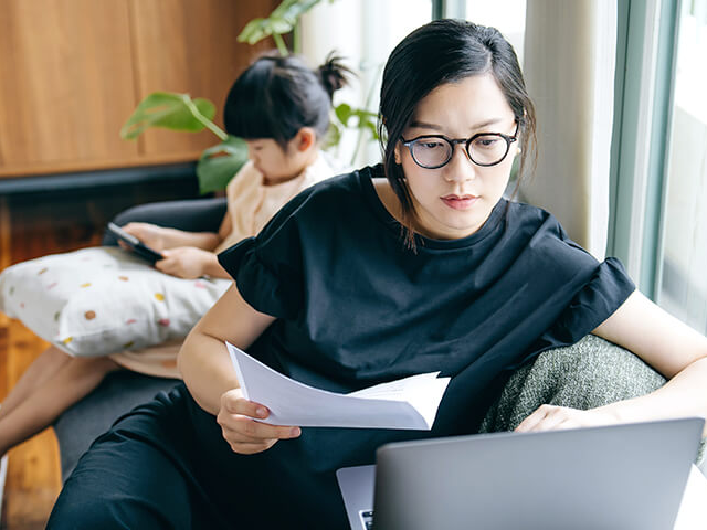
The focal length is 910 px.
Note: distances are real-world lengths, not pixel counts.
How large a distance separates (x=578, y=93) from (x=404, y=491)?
2.57ft

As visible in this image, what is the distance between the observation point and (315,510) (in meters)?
1.24

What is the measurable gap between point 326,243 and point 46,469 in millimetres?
1268

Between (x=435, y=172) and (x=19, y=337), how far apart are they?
204 cm

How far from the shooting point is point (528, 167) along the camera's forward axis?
4.95 ft

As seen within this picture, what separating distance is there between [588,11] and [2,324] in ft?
7.29

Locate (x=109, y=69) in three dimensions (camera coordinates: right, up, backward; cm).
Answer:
(-102, 82, -376)

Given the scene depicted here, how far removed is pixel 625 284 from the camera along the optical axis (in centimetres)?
120

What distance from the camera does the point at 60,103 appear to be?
12.3 ft

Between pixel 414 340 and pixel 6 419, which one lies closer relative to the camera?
pixel 414 340

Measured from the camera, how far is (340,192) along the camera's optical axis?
4.24 ft

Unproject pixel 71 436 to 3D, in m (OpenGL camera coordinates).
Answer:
(-0.54, -0.33, -1.72)

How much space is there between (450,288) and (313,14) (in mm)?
1877

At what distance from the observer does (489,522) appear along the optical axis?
0.86 meters

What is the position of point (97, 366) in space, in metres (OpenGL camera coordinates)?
(-0.54, -0.21, -1.90)

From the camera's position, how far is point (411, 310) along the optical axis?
1243 mm

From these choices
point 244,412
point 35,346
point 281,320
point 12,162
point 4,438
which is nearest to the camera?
point 244,412

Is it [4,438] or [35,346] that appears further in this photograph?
[35,346]

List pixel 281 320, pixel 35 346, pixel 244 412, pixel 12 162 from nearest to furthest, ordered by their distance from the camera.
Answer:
pixel 244 412 < pixel 281 320 < pixel 35 346 < pixel 12 162

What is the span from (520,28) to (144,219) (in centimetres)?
102

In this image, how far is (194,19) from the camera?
379 centimetres

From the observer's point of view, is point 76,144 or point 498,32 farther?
point 76,144

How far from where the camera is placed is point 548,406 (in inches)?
40.9
